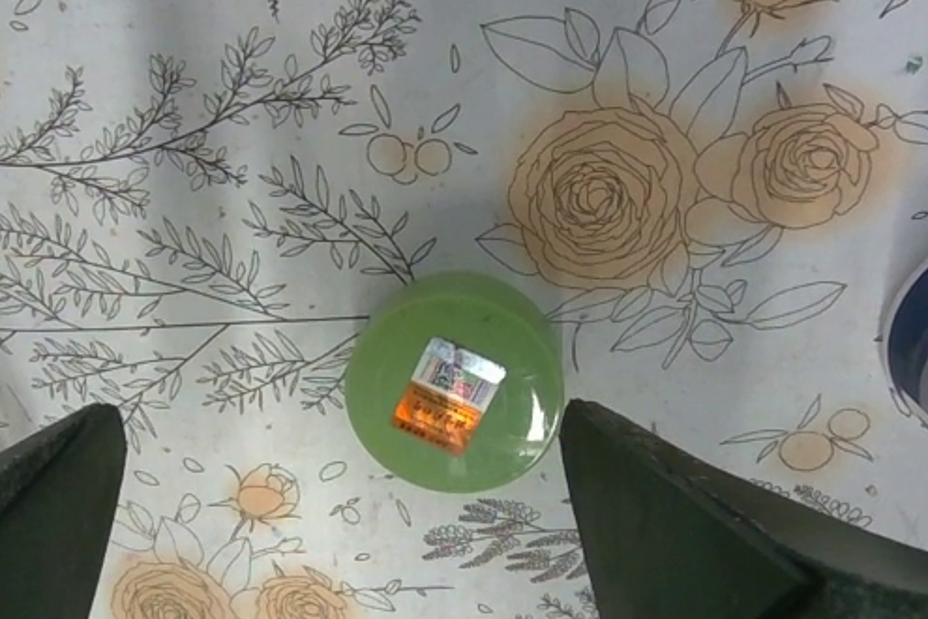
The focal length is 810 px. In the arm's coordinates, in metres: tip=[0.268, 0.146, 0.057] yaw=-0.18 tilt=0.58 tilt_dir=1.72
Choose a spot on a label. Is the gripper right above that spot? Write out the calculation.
Label: at (445, 402)
Where the gripper would land: (376, 352)
Offset right in the image ≈ 0.016 m
Offset up in the image ≈ -0.011 m
Image right, in the arm's axes = (cos(yaw), sin(yaw)) = (cos(-0.18), sin(-0.18)) = (0.984, -0.179)
Image up, in the arm's axes = (-sin(yaw), cos(yaw)) = (0.179, 0.984)
Move = offset right · image right + offset up · image up = 0.016 · (0.984, -0.179) + (-0.011) · (0.179, 0.984) = (0.014, -0.014) m
Goal = tip + move = (0.268, 0.146) + (0.014, -0.014) = (0.282, 0.132) m
Length of the move = √(0.014² + (-0.014)²) = 0.01980 m
Lined up (within 0.02 m)? 0.01980 < 0.02, so yes
